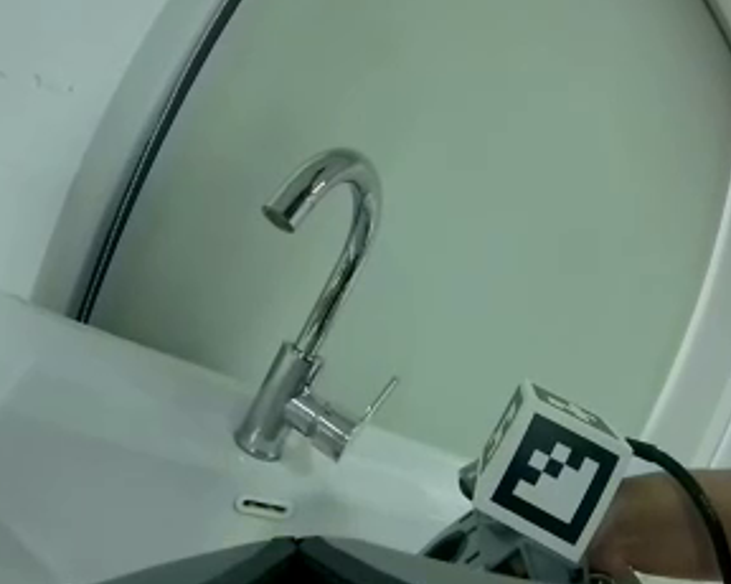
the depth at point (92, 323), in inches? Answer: 16.3 inches
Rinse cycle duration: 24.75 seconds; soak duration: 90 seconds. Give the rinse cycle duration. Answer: 24.75 seconds
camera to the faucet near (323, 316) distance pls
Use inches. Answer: 13.3 inches
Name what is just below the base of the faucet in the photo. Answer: A small oval slot
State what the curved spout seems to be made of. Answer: Shiny metal
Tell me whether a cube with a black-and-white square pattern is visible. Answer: Yes, it is
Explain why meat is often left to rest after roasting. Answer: Resting helps the meat hold on to its juices when it is cut.
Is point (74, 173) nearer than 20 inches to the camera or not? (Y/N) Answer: Y
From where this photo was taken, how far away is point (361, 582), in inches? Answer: 2.7 inches
